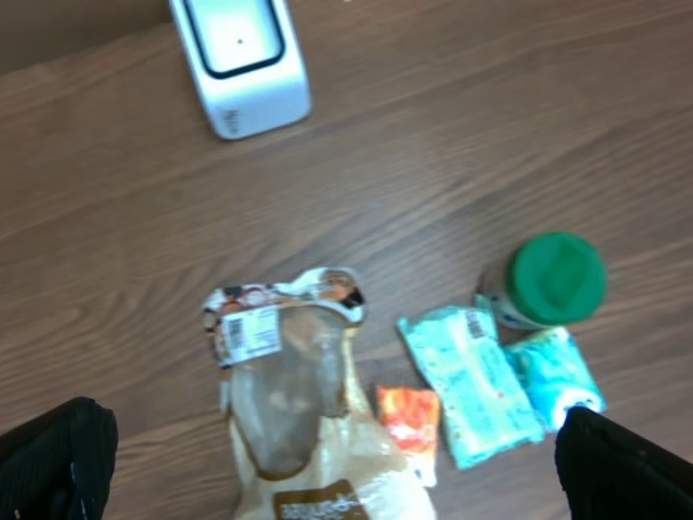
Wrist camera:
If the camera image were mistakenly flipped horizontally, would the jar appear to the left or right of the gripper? Left.
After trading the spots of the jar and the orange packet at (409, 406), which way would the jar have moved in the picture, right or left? Left.
